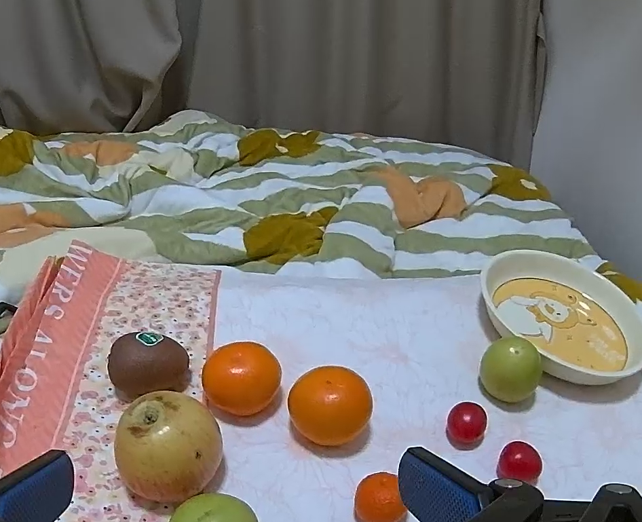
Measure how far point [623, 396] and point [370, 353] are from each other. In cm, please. 26.2 cm
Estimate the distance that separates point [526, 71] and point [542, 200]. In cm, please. 50.3 cm
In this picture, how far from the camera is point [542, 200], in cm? 119.7 cm
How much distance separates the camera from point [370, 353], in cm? 43.9 cm
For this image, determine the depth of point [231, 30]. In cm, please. 137.8 cm
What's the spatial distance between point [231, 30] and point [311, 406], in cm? 132.5 cm
